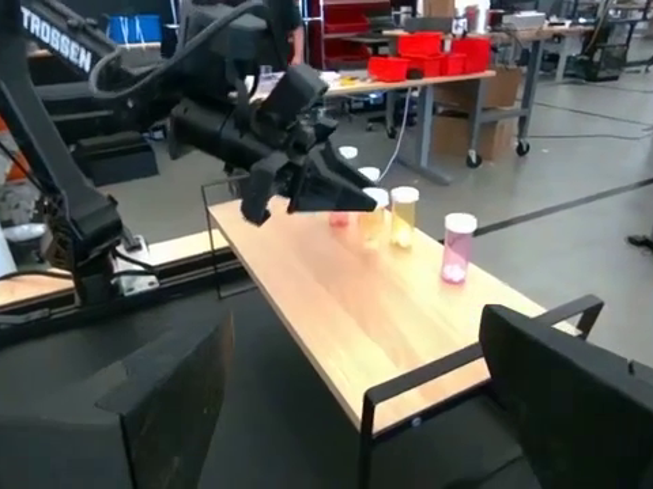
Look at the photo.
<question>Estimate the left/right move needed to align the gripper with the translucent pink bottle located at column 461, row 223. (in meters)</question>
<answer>0.119 meters to the right</answer>
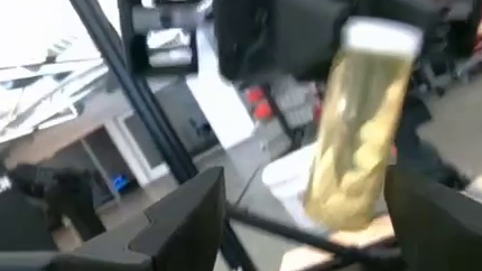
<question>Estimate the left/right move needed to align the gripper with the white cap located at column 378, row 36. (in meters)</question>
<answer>0.021 meters to the right</answer>
